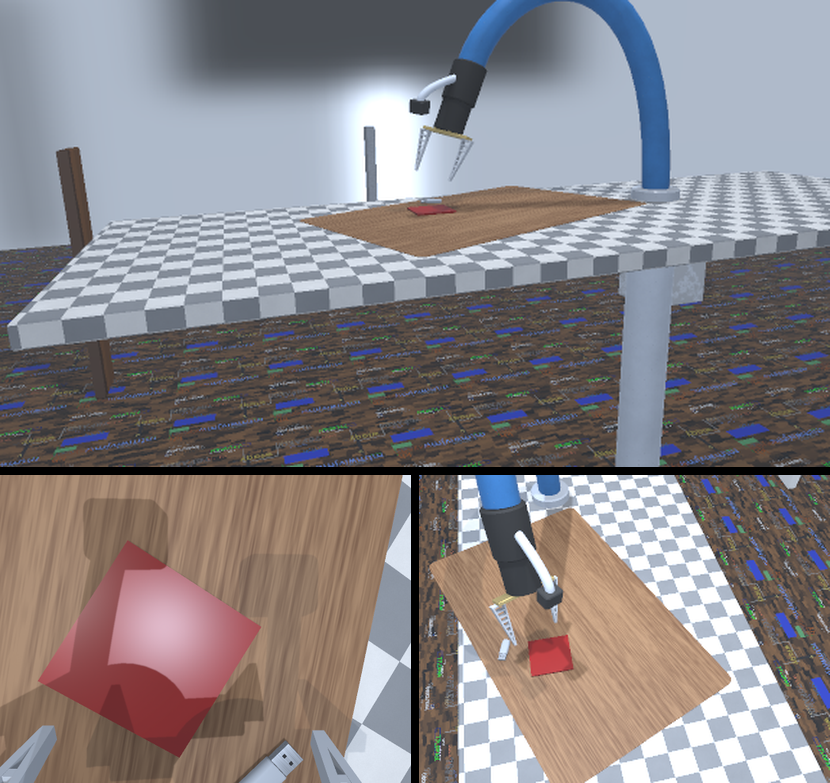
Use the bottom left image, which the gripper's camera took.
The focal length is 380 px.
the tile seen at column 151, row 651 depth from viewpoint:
173 mm
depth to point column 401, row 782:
204 mm
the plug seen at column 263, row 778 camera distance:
182 mm
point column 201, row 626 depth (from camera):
175 mm
